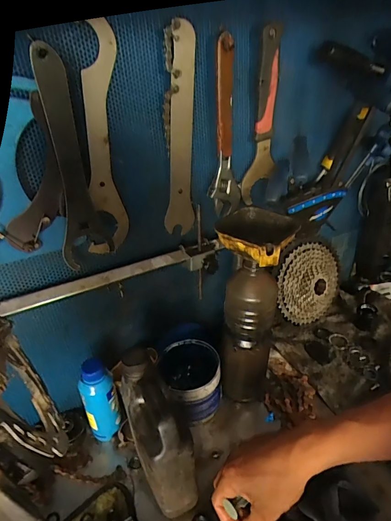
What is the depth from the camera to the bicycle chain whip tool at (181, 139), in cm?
47.3
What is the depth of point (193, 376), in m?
0.546
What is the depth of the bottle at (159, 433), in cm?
44.6
